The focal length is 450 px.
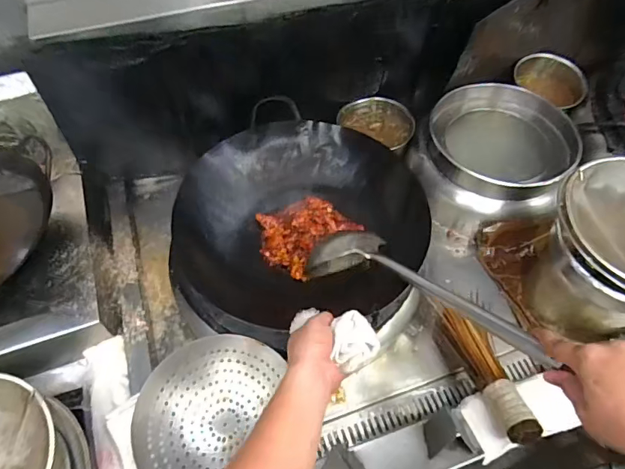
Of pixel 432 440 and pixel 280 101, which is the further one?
pixel 280 101

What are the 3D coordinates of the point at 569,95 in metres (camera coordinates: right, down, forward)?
(0.588, -0.319, 1.039)

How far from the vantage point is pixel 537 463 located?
1.16m

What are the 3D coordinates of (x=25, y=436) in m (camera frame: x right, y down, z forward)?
(-0.418, 0.295, 0.662)

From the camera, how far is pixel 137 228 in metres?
0.95

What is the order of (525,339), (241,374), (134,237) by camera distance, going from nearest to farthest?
(525,339), (241,374), (134,237)

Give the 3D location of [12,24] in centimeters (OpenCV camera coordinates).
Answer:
(-51.2, -35.8, 77.3)

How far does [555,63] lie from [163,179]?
934mm

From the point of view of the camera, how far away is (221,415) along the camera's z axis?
72.1 cm

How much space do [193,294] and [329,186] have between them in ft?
1.05

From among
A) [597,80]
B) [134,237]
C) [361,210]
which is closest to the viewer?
[361,210]

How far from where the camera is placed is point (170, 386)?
0.70 meters

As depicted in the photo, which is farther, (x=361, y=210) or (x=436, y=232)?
(x=436, y=232)

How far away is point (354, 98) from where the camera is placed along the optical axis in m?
0.99

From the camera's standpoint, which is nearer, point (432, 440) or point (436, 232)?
point (432, 440)

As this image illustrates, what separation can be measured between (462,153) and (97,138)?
2.524ft

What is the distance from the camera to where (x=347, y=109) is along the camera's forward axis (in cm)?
98.7

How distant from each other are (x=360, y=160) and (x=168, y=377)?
1.636 feet

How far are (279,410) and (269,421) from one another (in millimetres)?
15

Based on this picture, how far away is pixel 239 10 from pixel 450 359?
70.3 cm

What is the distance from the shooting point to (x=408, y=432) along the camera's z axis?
2.216 ft

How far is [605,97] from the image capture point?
3.118 ft

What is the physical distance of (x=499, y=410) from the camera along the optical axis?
0.66 m
